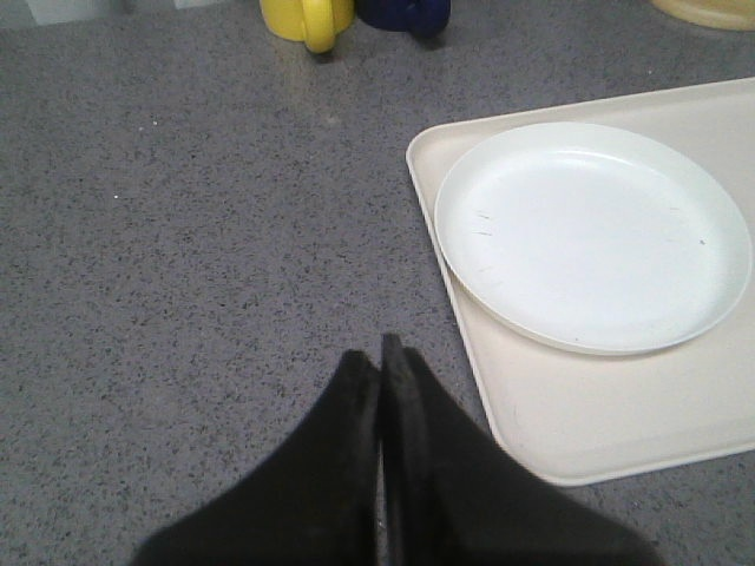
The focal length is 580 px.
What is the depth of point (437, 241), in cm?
36.1
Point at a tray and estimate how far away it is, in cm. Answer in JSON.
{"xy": [583, 419], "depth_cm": 29.4}
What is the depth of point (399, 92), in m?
0.476
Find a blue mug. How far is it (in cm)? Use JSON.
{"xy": [428, 22], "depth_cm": 49.3}
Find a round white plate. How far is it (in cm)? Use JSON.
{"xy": [602, 244], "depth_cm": 36.2}
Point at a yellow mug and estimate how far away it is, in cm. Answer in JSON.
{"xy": [313, 22], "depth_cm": 47.0}
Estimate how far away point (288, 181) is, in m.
0.415
